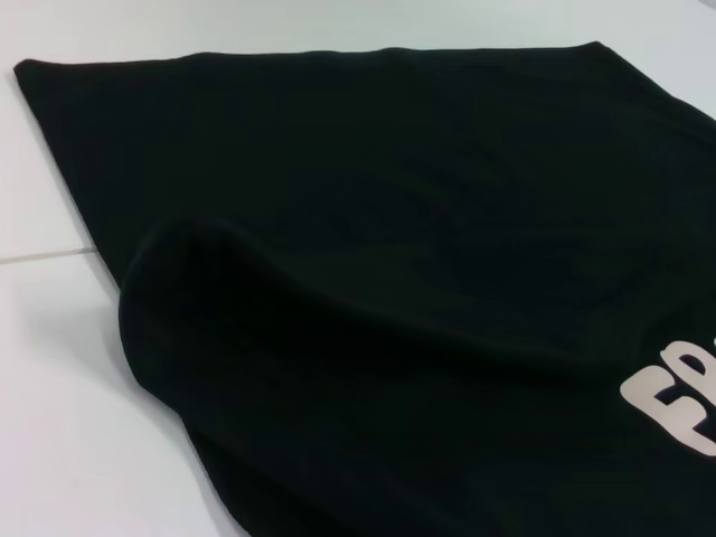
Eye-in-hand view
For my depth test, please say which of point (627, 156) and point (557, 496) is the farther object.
point (627, 156)
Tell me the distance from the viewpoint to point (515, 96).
roughly 0.492 m
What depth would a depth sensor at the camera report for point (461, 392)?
roughly 0.259 m
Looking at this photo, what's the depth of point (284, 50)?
roughly 0.476 m
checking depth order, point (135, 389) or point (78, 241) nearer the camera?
point (135, 389)
